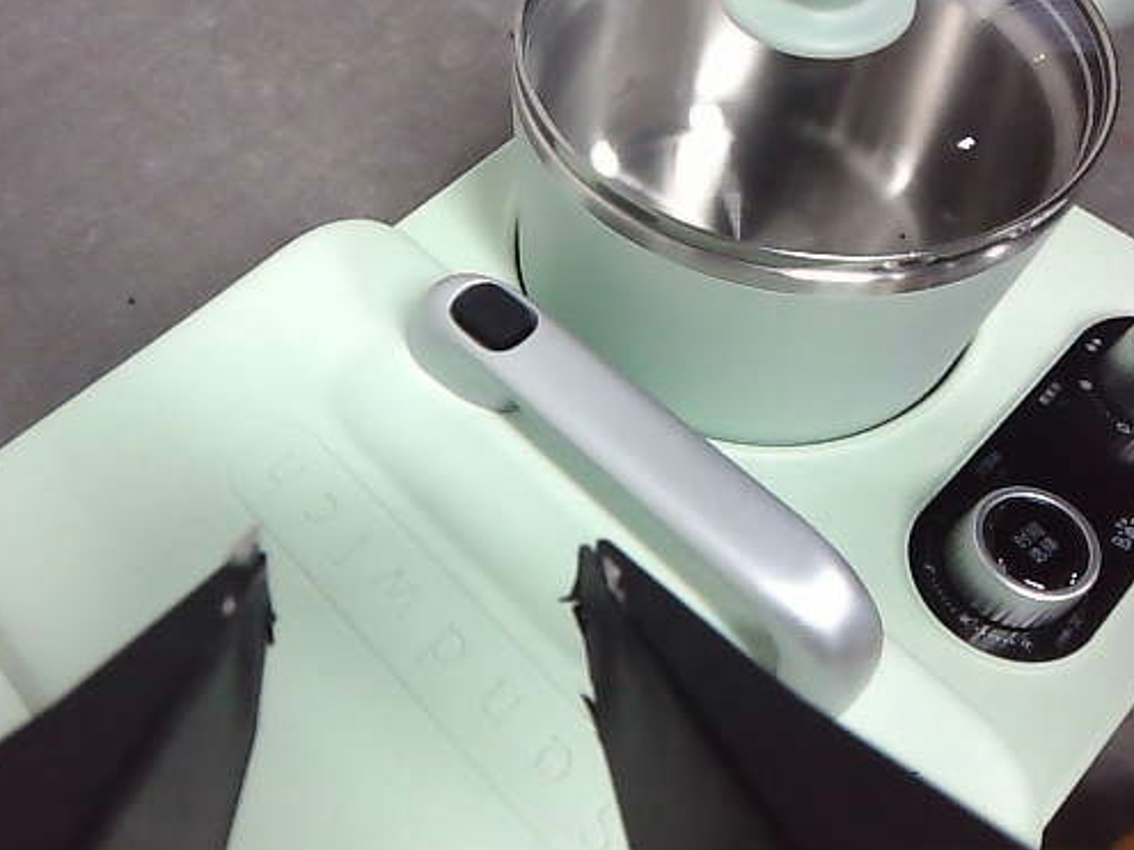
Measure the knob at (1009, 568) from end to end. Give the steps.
Physical size ≈ 3.7 cm
Edge pixels: (974, 604), (1071, 507)
Apparent size = √((1071 − 974)² + (604 − 507)²) = 137 px
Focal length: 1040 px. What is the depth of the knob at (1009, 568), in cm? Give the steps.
Distance = focal length × physical size / apparent size = 1040 × 3.7 / 137 = 28.1 cm
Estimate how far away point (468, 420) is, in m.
0.293
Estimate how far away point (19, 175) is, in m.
0.482
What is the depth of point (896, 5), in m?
0.265
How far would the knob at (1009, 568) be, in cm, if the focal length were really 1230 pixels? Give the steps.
Distance = focal length × physical size / apparent size = 1230 × 3.7 / 137 = 33.2 cm
